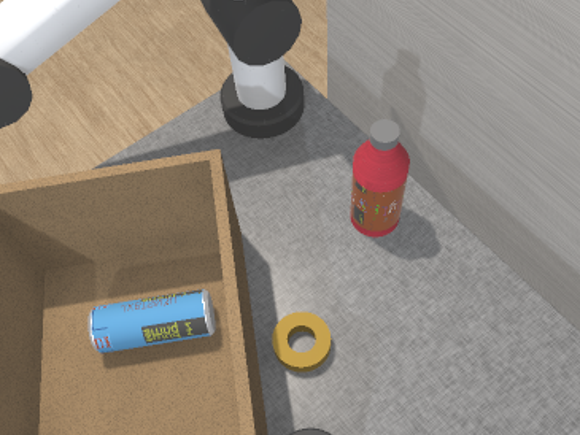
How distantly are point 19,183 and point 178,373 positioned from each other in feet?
0.869

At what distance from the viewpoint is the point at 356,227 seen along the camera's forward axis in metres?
0.775

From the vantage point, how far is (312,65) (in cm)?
212.3

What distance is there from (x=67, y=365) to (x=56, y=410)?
5.1cm

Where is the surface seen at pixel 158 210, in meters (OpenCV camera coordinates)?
(-0.148, -0.008, 0.699)

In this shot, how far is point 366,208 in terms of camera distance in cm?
72.3

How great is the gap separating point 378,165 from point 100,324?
0.345 metres

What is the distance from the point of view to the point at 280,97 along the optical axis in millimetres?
843

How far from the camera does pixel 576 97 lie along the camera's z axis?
65.6 cm

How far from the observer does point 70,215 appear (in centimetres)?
68.1

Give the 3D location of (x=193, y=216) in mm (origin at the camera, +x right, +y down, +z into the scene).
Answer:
(-112, -1, 721)

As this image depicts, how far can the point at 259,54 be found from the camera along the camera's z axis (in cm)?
73.9

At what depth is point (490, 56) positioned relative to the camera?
2.384 ft

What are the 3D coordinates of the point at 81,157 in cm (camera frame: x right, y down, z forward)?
(-65.8, -18.8, 198.1)

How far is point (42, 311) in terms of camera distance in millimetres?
738
